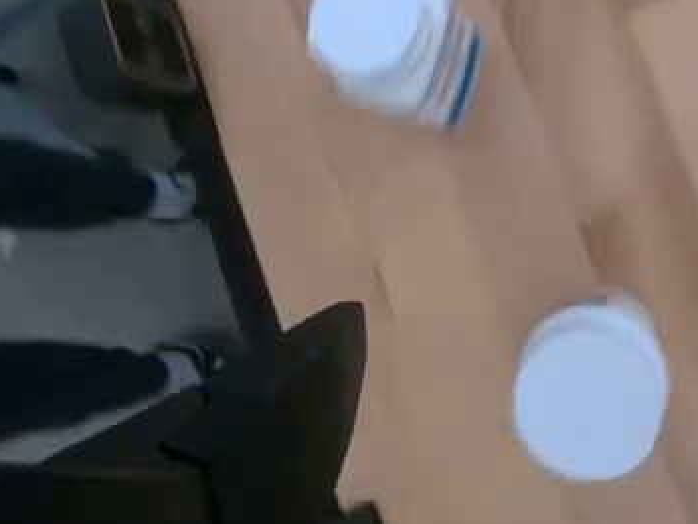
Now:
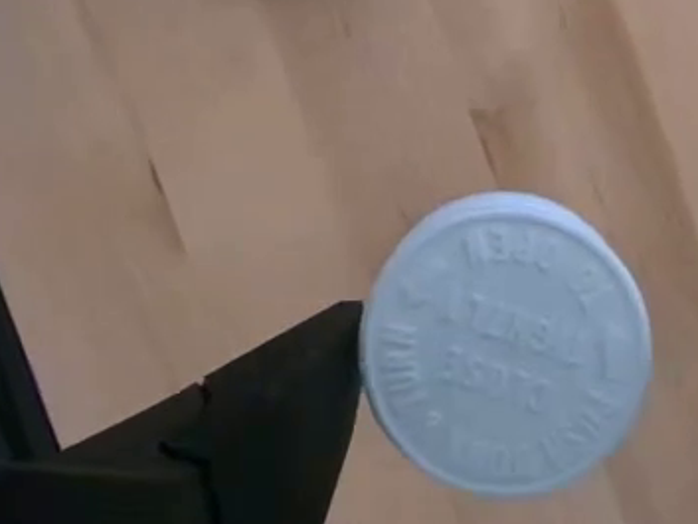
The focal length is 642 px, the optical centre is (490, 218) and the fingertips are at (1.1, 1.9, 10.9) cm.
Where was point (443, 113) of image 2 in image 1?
[560, 226]
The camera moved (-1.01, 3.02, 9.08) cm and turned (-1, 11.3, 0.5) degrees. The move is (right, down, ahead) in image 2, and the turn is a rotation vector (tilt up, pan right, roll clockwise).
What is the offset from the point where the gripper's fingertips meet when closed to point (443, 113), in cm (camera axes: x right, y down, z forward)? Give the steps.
Match in image 1: (560, 226)
Lens distortion: small
Without the rotation = (560, 226) rotated by (1, -11.3, -0.5) degrees = (433, 215)
Shift in y = 215 - 113 = 102 px
Pixels from centre = 215 - 218 = -3 px
Depth = (focal length × move down - pixels from centre × move ahead) / shift = (642 × 3.02 - (-3) × 9.08) / 102 = (1938.84 - (-27.24)) / 102 = 1966.08 / 102 = 19.3 cm
Right of the camera = (x - centre x) × depth / focal length = (443 - 490) × 19.3 / 642 = -1.4 cm
Down from the camera = (y - centre y) × depth / focal length = (113 - 218) × 19.3 / 642 = -3.2 cm
Offset = (right, down, depth) - fingertips = (-1.4, -3.2, 19.3) - (1.1, 1.9, 10.9) = (-2.5, -5.1, 8.4) cm
Between the fingers? no
